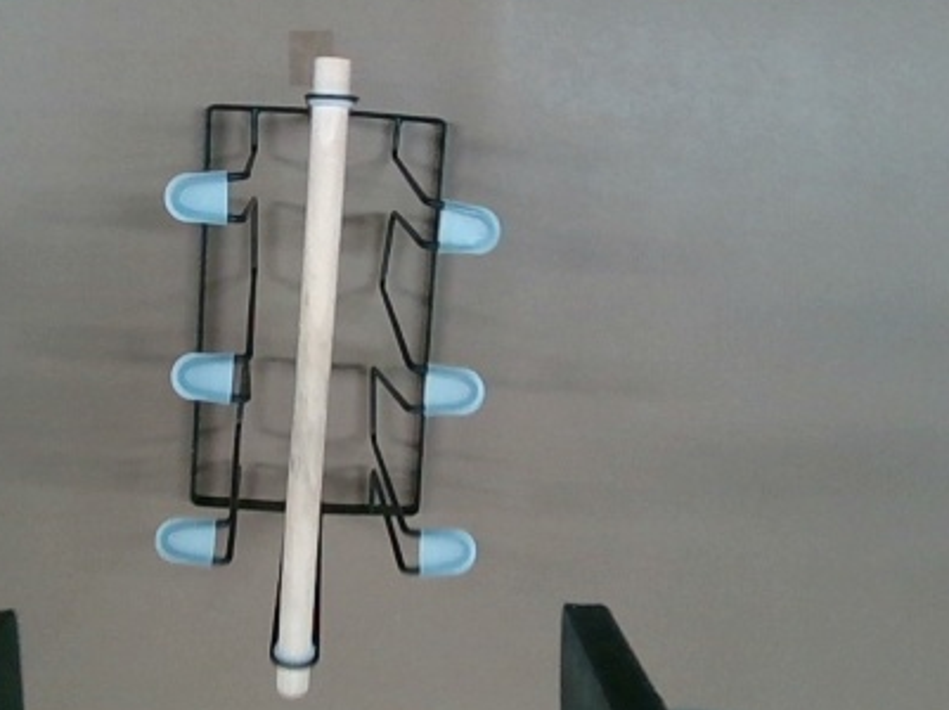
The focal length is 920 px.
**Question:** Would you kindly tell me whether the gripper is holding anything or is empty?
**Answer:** It looks empty.

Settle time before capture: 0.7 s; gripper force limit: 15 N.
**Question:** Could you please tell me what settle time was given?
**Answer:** 0.7 s

**Question:** Ignoring left-right and up-down, how far ahead of the fingers along the approach axis is the wooden handle at (311, 386)? Give it in centimeters.
**Answer:** 17 centimetres

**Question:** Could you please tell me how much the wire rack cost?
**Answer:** I'm sorry, but the price of the rack can't be told from a photo.

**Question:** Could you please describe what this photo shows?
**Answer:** A black wire rack with light blue rounded tips lies on a plain greyish-brown surface, with a pale wooden rod running lengthwise through its loops. Dark gripper fingers show at the bottom of the view, and a small brownish square sits near the top end of the rod.

